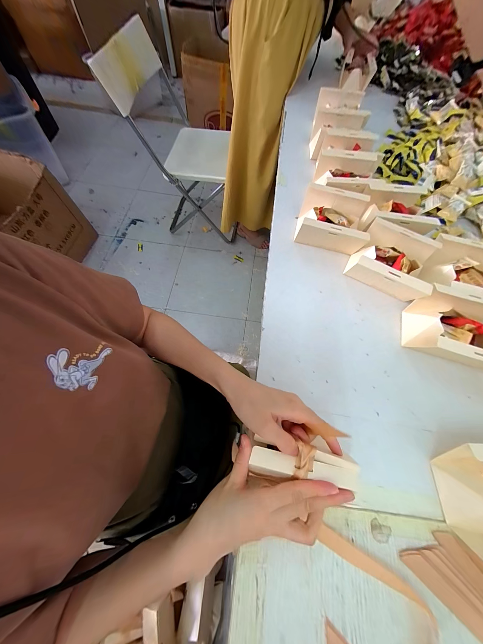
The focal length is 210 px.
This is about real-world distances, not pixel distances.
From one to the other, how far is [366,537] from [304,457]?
6.09 inches

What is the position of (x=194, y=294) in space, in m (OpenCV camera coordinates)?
(-0.268, -0.156, 1.204)

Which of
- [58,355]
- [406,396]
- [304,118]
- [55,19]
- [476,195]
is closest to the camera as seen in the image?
[58,355]

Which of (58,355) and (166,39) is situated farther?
(166,39)

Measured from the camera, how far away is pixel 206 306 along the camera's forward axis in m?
1.184

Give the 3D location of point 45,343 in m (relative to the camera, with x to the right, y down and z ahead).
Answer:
(-0.187, 0.020, 0.203)

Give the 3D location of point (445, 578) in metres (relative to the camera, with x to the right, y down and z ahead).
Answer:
(0.248, 0.312, 0.258)

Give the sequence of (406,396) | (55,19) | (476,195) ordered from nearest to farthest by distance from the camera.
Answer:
(406,396), (476,195), (55,19)

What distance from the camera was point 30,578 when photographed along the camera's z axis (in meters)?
0.178

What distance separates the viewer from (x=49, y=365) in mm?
204

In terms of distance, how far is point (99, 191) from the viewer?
138.0 cm

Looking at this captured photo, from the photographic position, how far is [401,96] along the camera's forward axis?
72.7 centimetres

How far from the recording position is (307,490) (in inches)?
9.00

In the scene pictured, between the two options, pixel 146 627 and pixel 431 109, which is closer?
pixel 146 627

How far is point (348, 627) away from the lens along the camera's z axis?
0.244 m

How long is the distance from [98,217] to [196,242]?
2.108 ft

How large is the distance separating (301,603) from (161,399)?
294mm

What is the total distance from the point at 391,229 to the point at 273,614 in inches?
23.52

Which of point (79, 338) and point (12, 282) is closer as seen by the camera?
point (12, 282)

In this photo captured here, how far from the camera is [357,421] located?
33.2 cm

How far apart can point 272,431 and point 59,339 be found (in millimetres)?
243

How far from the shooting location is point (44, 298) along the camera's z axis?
0.206 m

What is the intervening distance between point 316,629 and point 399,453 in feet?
0.741
